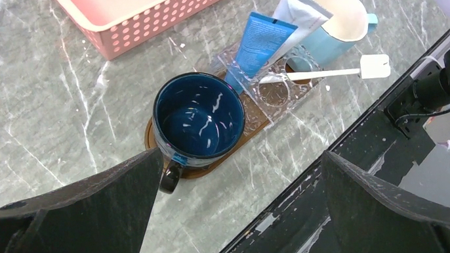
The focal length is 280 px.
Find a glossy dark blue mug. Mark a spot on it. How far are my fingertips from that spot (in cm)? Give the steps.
Where the fingertips would meet: pixel (240, 156), depth ≈ 14.9 cm
Glossy dark blue mug: pixel (198, 109), depth ≈ 34.3 cm
Forward = object depth − fingertip depth = 34.3 − 14.9 = 19.4 cm
Right of the fingertips ≈ -5.9 cm
Down from the fingertips ≈ -3.4 cm
Total distance = √(forward² + right² + down²) = √(19.4² + (-5.9)² + (-3.4)²) = 20.6 cm
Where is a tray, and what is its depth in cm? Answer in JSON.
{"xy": [126, 0], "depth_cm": 40.5}
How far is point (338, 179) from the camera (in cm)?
12.0
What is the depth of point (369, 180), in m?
0.10
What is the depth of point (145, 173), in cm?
12.6
